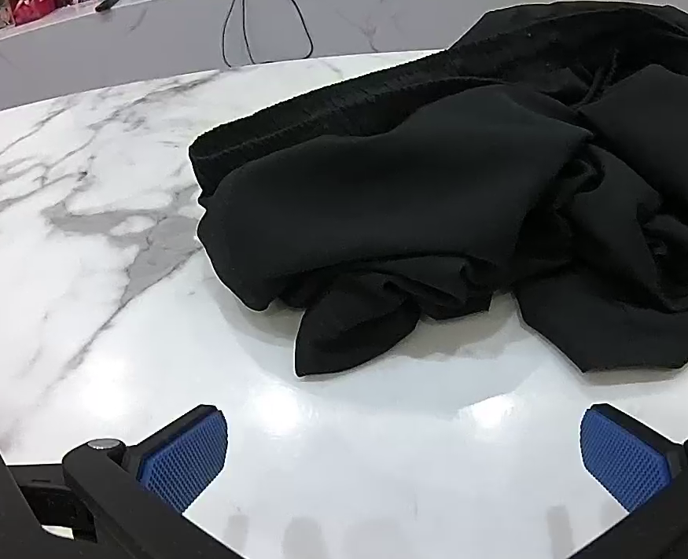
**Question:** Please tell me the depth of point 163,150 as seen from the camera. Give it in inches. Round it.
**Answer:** 16 in

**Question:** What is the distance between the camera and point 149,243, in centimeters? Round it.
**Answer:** 31 cm

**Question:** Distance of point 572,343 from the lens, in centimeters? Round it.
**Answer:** 21 cm

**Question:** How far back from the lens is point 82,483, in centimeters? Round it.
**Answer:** 8 cm

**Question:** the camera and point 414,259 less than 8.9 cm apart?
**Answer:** no

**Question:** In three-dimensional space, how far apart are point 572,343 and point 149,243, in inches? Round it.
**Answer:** 9 in

